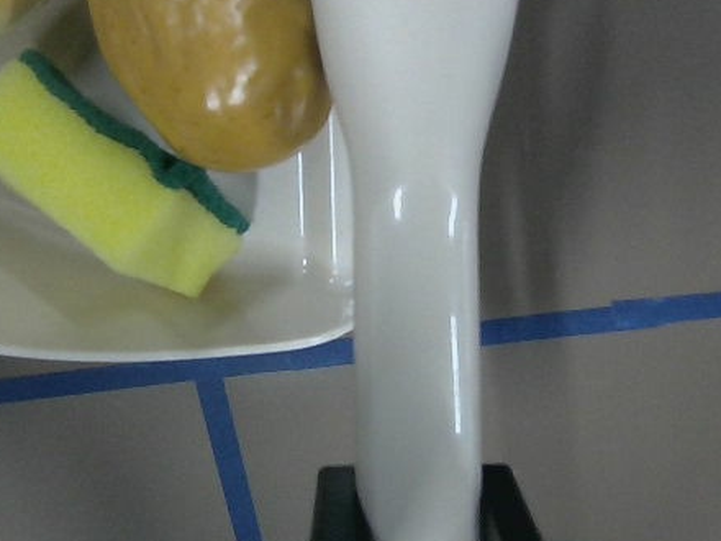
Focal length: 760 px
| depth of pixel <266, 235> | 24 cm |
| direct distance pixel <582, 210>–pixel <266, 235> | 10 cm |
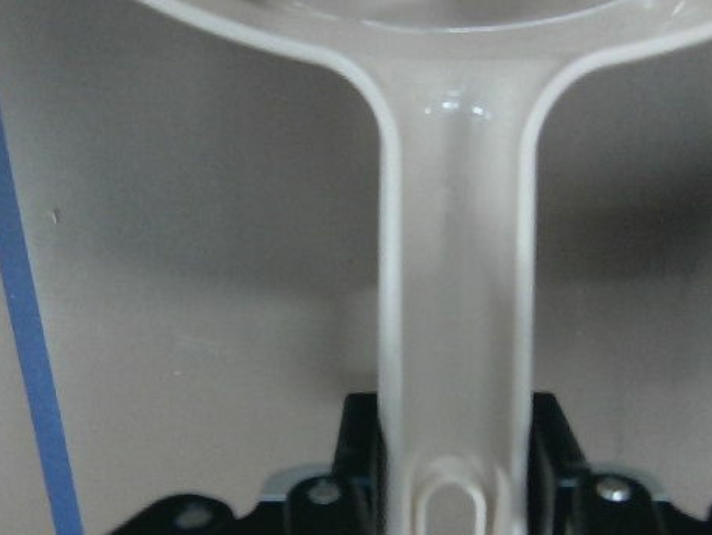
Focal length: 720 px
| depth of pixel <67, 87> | 22 cm |
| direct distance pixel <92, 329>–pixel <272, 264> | 6 cm |
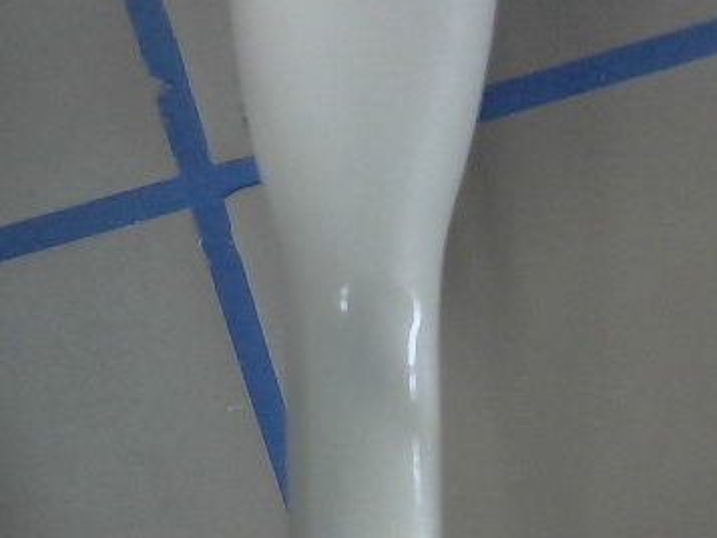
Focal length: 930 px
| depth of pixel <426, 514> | 14 cm |
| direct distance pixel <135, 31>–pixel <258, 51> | 12 cm |
